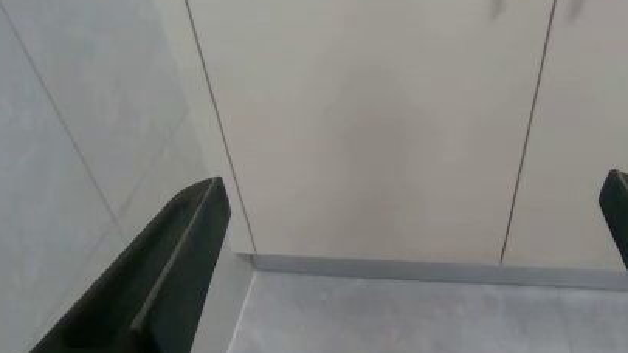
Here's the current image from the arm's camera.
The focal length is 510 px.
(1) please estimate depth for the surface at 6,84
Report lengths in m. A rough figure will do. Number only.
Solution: 0.39
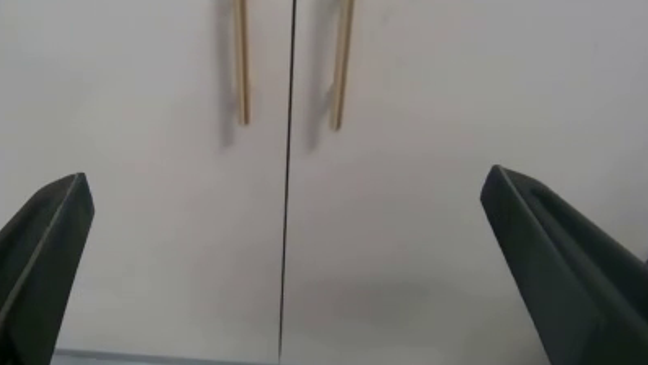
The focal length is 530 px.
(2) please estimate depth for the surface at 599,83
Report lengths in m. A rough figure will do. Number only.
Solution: 0.45
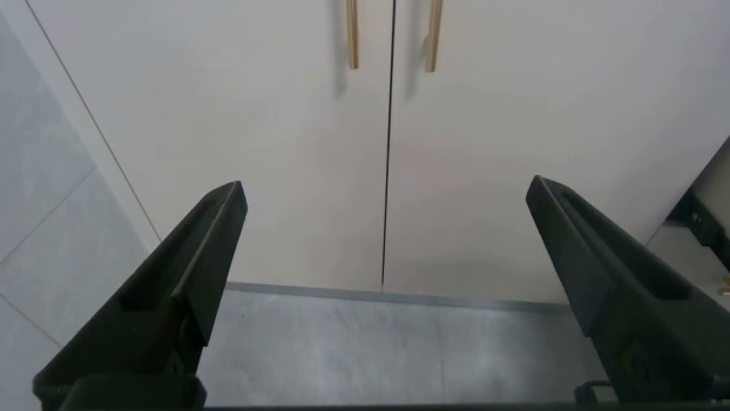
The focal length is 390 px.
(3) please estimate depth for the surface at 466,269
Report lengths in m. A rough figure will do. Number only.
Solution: 0.62
